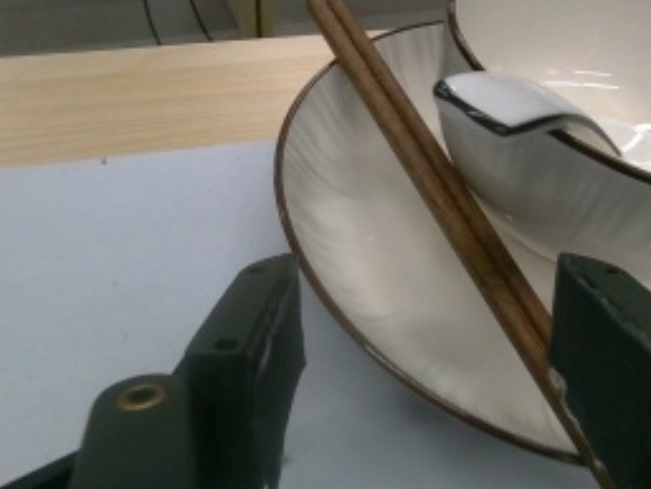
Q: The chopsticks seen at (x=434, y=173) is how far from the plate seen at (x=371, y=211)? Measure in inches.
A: My estimate is 1.4 in.
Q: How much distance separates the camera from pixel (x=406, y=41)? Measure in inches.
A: Roughly 8.0 in from the viewpoint.
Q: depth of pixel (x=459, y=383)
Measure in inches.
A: About 5.3 in.
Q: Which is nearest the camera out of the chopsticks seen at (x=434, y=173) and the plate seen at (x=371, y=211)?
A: The chopsticks sits closer.
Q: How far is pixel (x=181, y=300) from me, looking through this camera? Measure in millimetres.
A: About 167 mm from the camera.
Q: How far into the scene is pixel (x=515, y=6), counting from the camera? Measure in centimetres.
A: 16.6 cm or so.
